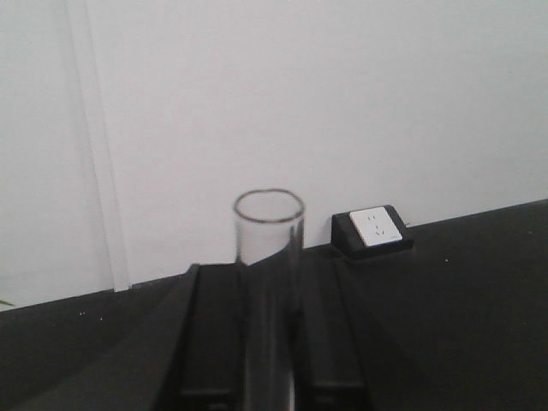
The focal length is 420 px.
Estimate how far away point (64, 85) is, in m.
0.635
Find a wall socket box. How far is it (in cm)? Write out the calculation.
Position in the image: (366, 233)
Edges: (331, 239), (404, 226)
Apparent size = √((404 - 331)² + (239 - 226)²) = 74 px
Real size ≈ 15.4 cm
Depth = focal length · real size / apparent size = 420 · 15.4 / 74 = 87.4 cm
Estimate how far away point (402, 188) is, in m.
0.942
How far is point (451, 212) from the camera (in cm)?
102.2
